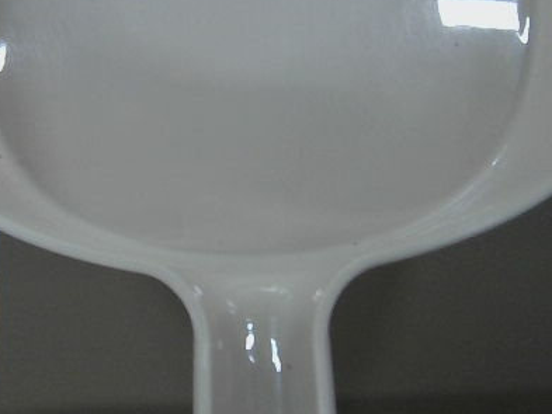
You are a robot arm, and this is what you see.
**Question:** Range to the point at (249, 295)?
**Answer:** 16.0cm

**Question:** Range to the point at (3, 330)?
**Answer:** 27.8cm

**Question:** Range to the point at (246, 9)?
**Answer:** 22.8cm

**Question:** Range to the point at (474, 345)?
**Answer:** 28.7cm

**Question:** Range to the point at (402, 246)?
**Answer:** 16.7cm

**Question:** Range to the point at (221, 24)?
**Answer:** 22.6cm

**Question:** Depth reading at the point at (451, 372)?
**Answer:** 28.4cm

